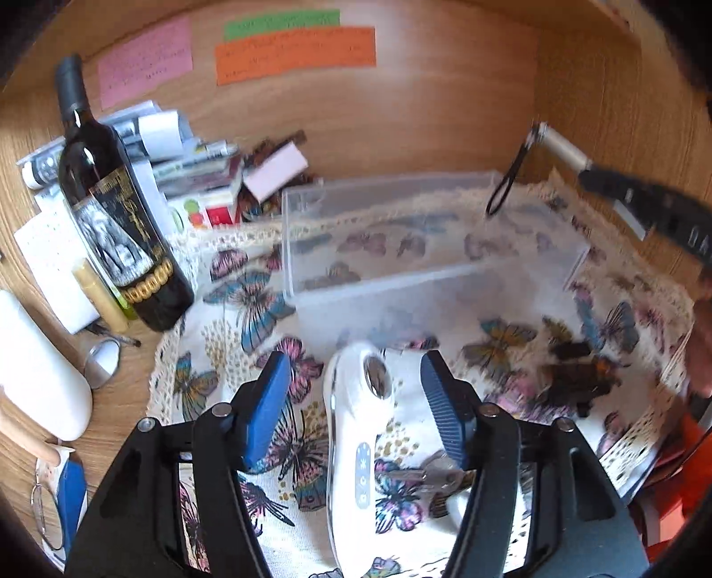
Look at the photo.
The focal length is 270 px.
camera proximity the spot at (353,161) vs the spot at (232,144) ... spot at (232,144)
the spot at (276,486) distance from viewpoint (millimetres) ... 132
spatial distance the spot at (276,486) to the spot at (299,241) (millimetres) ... 244
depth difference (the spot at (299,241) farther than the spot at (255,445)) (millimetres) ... 234
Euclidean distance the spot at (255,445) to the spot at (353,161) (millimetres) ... 383
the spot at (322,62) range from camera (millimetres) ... 262
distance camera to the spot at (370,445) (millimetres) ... 135
